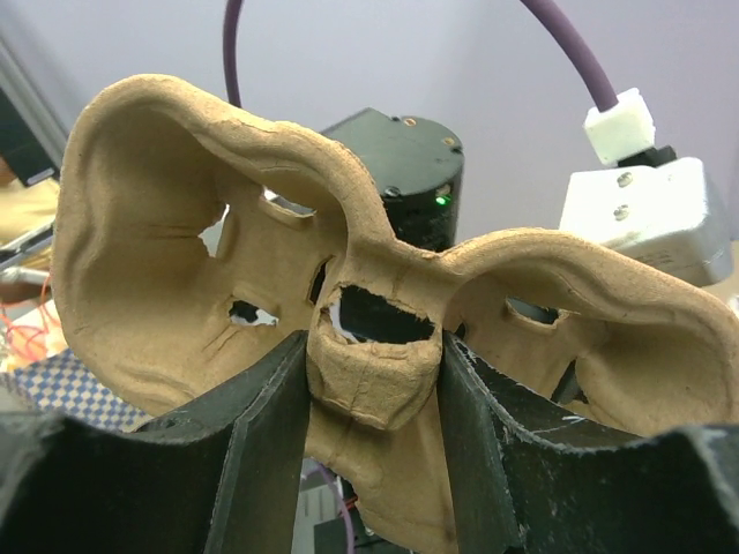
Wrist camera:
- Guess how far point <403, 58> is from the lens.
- 65.6cm
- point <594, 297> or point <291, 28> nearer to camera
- Point <594, 297>
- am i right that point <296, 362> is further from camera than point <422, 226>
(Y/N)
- N
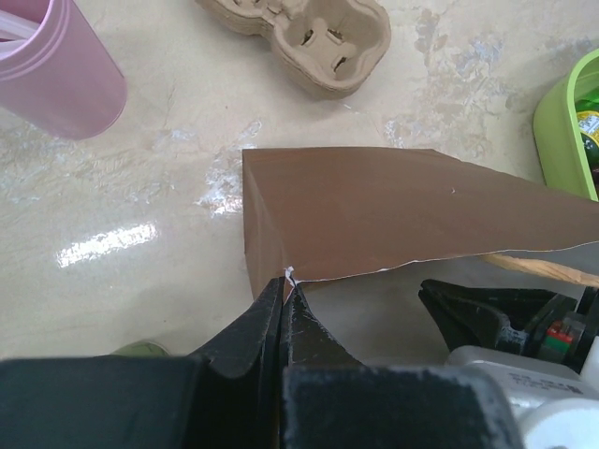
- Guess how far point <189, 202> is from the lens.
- 39.4cm
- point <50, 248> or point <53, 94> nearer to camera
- Point <53, 94>
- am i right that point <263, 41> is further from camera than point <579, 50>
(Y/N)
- N
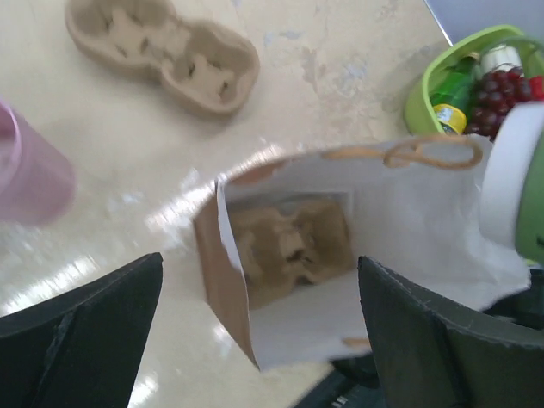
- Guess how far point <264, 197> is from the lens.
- 40.5cm
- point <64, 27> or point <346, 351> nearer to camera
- Point <346, 351>
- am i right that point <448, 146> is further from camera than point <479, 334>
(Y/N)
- Y
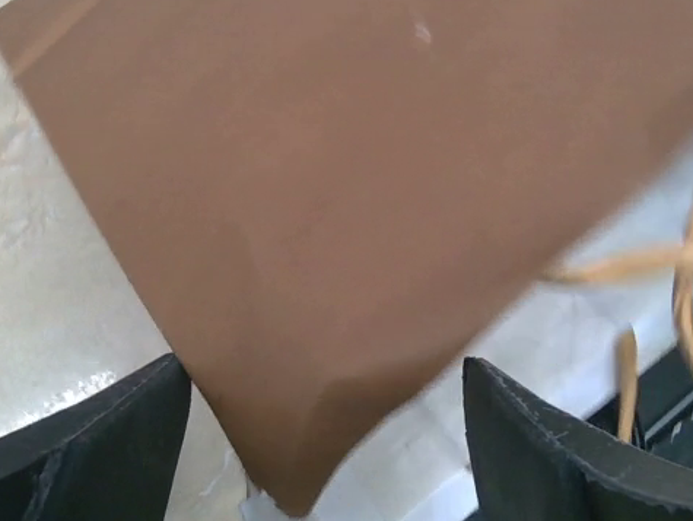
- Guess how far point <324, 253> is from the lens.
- 14.1cm
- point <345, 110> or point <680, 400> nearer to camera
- Point <345, 110>
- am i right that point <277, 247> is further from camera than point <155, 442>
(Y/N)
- Y
